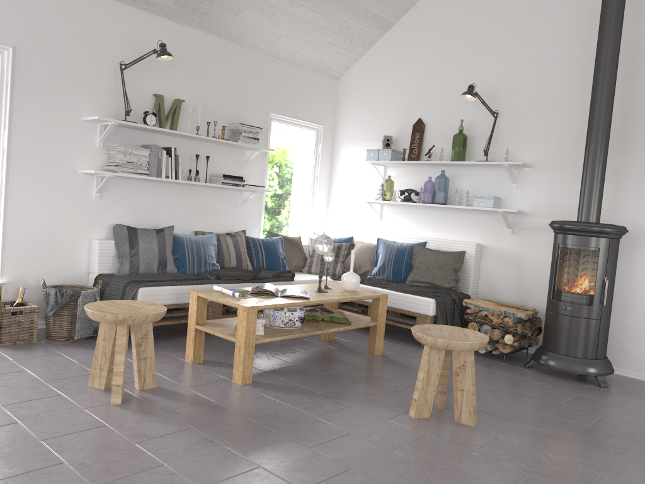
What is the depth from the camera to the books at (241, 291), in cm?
381.6
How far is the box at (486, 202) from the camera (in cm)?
514.5
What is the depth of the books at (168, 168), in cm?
485.1
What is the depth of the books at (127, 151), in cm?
462.6
